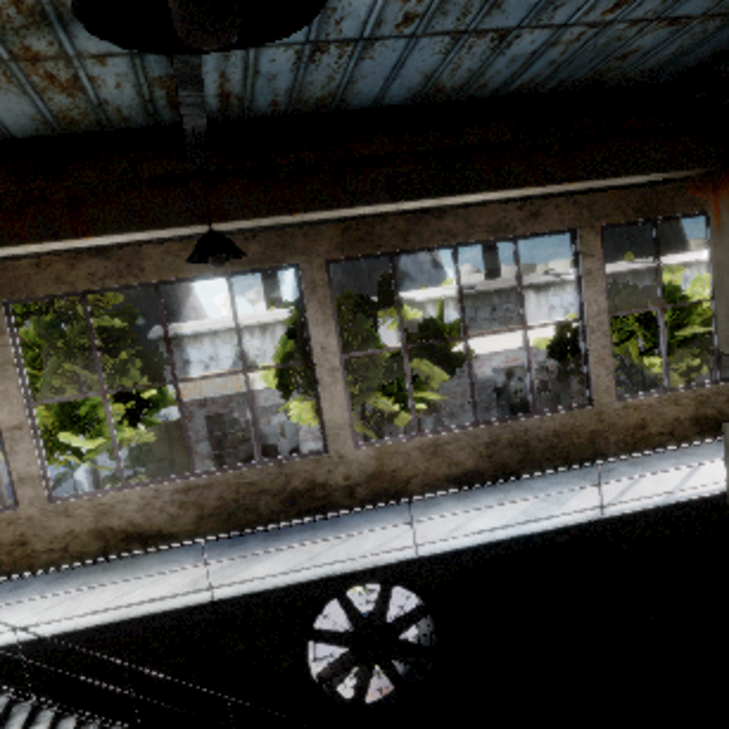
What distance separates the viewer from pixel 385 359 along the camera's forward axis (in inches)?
1031

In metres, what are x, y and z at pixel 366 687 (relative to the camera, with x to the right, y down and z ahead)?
(0.04, 4.83, 10.80)

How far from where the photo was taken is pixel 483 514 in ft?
31.8

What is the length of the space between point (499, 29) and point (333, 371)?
462 centimetres

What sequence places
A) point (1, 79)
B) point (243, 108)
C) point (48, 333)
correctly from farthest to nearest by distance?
point (48, 333) → point (243, 108) → point (1, 79)

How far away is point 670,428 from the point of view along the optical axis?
457 inches

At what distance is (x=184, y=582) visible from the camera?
8.71 m

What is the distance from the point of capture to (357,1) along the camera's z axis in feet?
24.3

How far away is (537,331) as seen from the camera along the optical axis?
37403 millimetres

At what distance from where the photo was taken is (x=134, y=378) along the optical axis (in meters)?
27.6

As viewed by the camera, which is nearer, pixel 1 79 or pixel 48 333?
pixel 1 79

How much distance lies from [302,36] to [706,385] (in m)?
7.91

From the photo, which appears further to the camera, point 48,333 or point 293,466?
point 48,333

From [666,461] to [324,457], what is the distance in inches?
199

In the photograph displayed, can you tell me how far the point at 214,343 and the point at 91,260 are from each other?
43812 millimetres

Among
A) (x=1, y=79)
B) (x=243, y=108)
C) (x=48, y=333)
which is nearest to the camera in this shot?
(x=1, y=79)

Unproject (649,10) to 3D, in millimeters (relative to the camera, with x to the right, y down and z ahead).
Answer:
(3103, -3757, 8603)

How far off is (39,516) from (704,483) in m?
8.68

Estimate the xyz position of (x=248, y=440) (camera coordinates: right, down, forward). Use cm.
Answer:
(-776, 540, 5146)

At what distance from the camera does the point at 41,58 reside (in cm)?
769

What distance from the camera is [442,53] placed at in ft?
29.6

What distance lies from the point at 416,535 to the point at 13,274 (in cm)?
598
